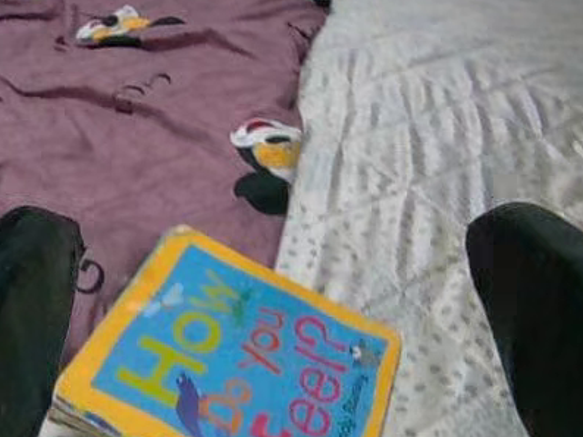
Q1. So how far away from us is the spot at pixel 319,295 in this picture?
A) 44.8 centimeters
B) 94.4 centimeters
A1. A)

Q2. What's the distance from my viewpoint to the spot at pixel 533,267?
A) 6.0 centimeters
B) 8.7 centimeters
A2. B)

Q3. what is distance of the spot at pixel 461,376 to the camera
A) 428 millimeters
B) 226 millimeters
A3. A)

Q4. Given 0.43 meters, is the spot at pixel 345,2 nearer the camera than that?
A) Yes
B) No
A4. B)

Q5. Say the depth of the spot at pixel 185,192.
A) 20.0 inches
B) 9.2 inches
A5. A)

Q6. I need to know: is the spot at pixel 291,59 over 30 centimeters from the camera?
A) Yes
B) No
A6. A)

